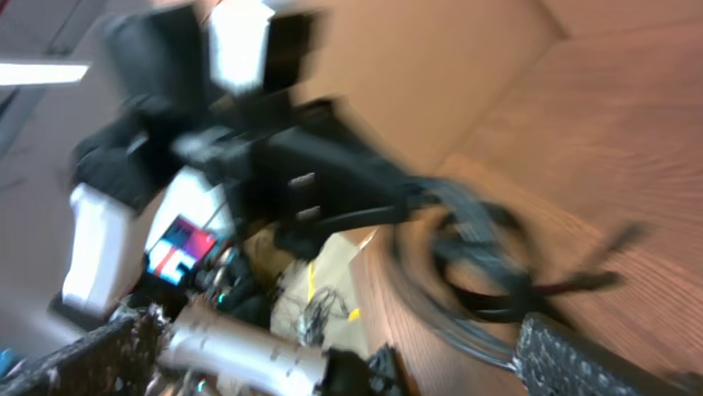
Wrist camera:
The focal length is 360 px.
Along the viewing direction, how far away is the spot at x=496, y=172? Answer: 30.1 inches
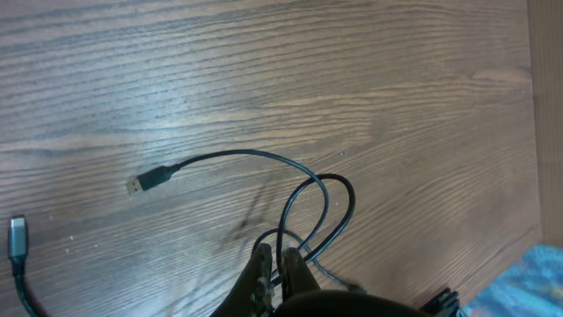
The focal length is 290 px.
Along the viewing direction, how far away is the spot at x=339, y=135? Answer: 14.9 inches
